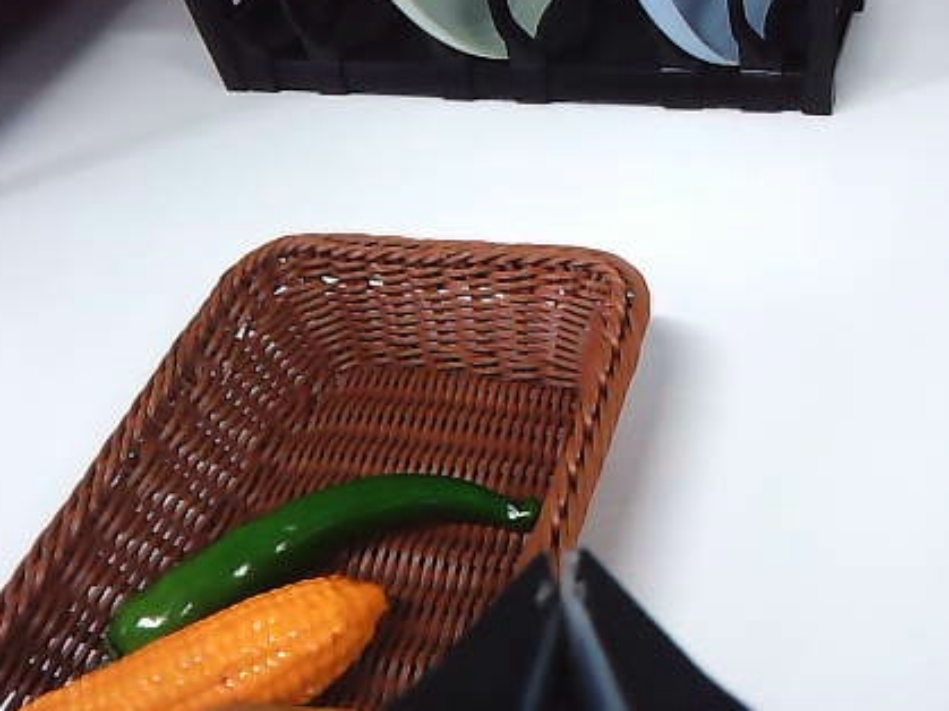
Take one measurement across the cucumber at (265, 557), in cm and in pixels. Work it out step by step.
Actual span ≈ 13.6 cm
Opposite edges: (123, 602), (489, 489)
Span in pixels = √((489 − 123)² + (602 − 489)²) = 383 px
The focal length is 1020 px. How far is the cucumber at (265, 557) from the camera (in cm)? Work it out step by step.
Distance from the camera = focal length × actual span / span in pixels = 1020 × 13.6 / 383 = 36.2 cm
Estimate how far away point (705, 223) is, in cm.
52.3
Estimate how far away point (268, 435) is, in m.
0.446
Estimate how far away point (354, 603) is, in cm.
35.0
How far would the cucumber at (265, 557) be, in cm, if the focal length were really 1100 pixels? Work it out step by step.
Distance from the camera = focal length × actual span / span in pixels = 1100 × 13.6 / 383 = 39.1 cm
